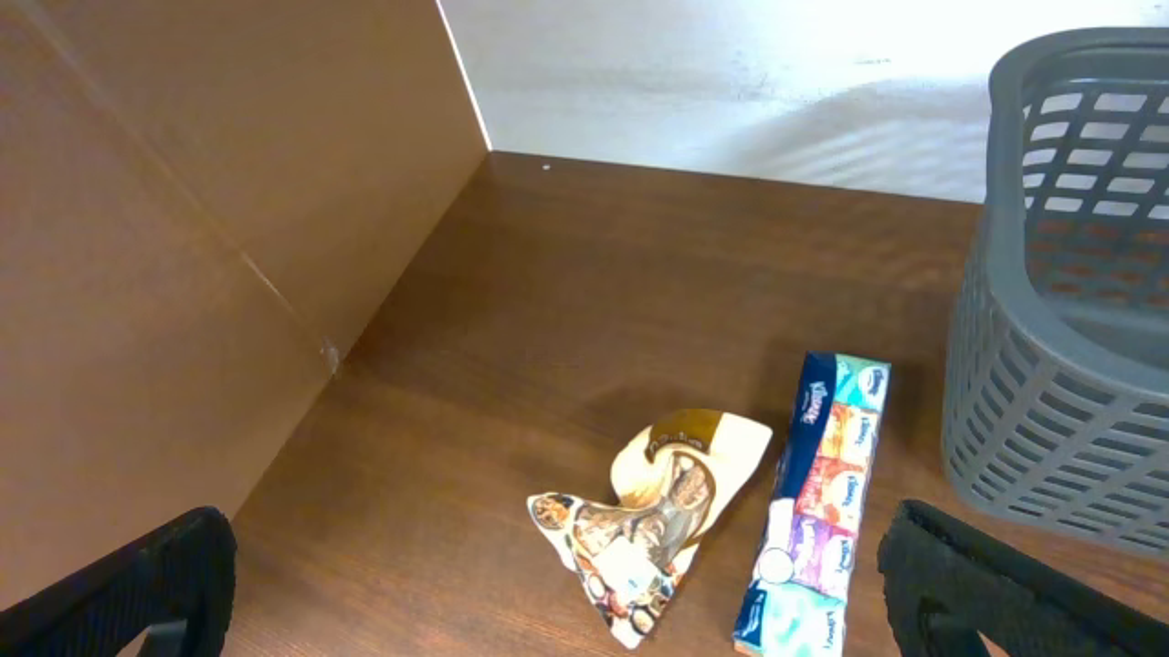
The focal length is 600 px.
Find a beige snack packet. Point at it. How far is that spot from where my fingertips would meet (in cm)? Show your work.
Where the fingertips would meet: pixel (580, 539), depth ≈ 9.5 cm
Beige snack packet: pixel (684, 466), depth ≈ 52.1 cm
Ahead = object depth − fingertip depth = 52.1 − 9.5 = 42.6 cm
Right of the fingertips ≈ 8.7 cm
Down from the fingertips ≈ 8.6 cm
Total distance = √(ahead² + right² + down²) = √(42.6² + 8.7² + 8.6²) = 44.3 cm
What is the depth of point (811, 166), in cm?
73.9
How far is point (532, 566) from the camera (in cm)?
53.7
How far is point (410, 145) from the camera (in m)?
0.763
